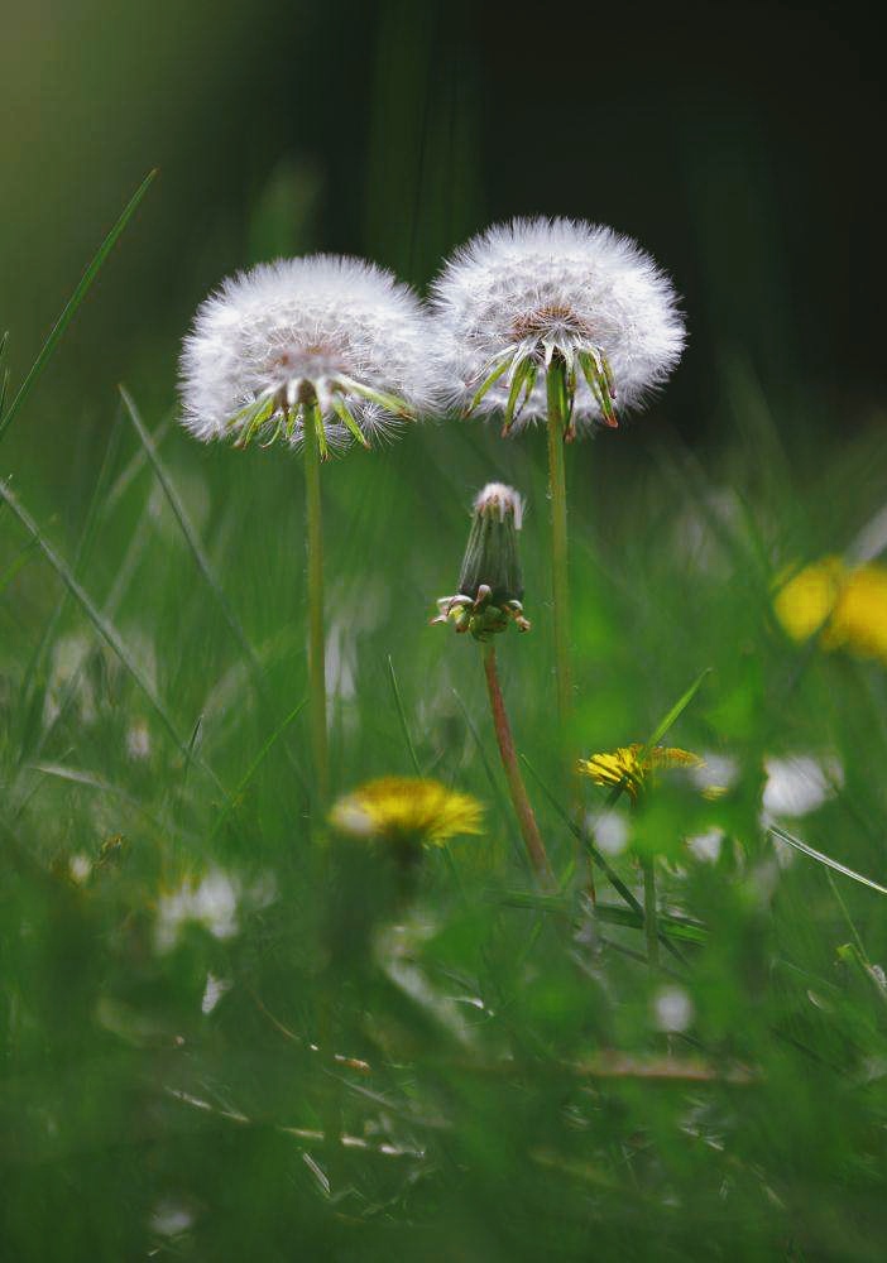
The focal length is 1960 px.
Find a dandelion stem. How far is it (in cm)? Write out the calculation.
Location: (316, 605)
Opposite edges: (308, 404), (324, 806)
Size in the image = √((324 − 308)² + (806 − 404)²) = 402 px
True size ≈ 6.5 cm
Depth = focal length × true size ÷ size in the image = 1960 × 6.5 ÷ 402 = 31.7 cm
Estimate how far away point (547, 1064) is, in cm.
27.9
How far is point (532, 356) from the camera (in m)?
0.351
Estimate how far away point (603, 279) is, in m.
0.361
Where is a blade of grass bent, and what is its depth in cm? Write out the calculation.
Location: (187, 528)
Opposite edges: (119, 387), (255, 670)
Size in the image = √((255 − 119)² + (670 − 387)²) = 314 px
True size ≈ 6.1 cm
Depth = focal length × true size ÷ size in the image = 1960 × 6.1 ÷ 314 = 38.1 cm
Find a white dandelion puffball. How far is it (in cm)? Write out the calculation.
Location: (555, 317)
Opposite edges: (436, 315), (684, 327)
Size in the image = √((684 − 436)² + (327 − 315)²) = 248 px
True size ≈ 4.6 cm
Depth = focal length × true size ÷ size in the image = 1960 × 4.6 ÷ 248 = 36.4 cm
